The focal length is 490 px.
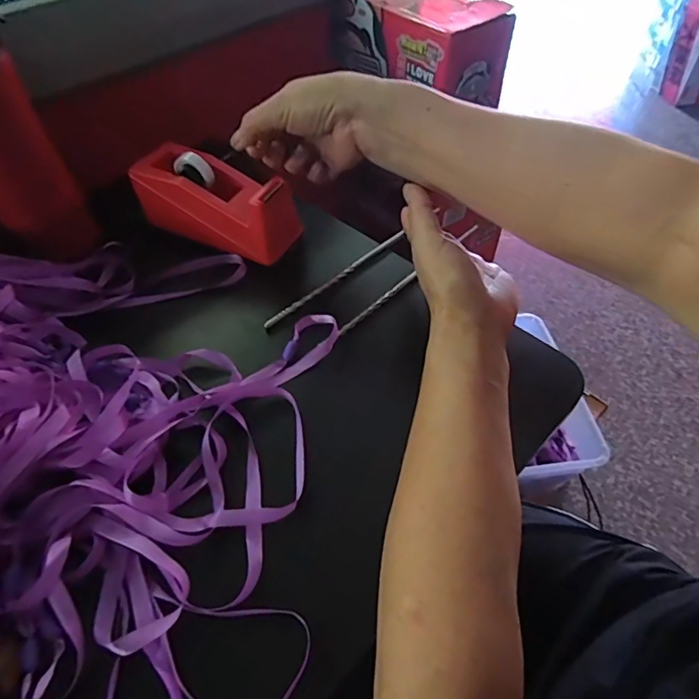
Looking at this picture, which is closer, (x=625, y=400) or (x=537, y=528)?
(x=537, y=528)

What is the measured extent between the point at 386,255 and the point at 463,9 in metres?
0.32

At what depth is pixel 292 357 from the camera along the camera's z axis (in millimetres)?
384

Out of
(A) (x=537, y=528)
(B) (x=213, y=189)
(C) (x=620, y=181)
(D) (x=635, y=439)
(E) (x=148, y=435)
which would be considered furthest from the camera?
(D) (x=635, y=439)

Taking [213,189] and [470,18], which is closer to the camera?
[213,189]

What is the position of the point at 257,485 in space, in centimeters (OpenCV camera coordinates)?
(-5.9, 8.7, 31.2)

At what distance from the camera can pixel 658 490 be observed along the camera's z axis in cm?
110.6

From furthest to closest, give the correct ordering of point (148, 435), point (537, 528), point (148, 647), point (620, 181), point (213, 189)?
point (537, 528) > point (213, 189) > point (148, 435) > point (620, 181) > point (148, 647)

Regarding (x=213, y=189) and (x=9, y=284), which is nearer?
(x=9, y=284)

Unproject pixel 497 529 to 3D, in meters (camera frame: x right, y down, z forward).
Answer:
(0.076, 0.093, 0.251)

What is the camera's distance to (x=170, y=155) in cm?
46.3

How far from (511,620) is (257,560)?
14.2 cm

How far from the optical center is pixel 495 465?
0.903 feet

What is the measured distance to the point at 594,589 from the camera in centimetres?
46.4

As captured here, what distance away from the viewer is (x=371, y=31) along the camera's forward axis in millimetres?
598

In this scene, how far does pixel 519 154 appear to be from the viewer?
0.31 m

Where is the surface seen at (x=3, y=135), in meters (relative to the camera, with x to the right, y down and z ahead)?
(-0.283, -0.175, 0.400)

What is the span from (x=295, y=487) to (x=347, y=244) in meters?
0.27

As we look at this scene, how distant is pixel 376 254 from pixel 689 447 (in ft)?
3.70

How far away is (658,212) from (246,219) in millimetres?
306

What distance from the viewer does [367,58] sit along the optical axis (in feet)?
2.05

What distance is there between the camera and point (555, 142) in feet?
0.99

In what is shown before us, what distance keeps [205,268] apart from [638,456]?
44.53 inches
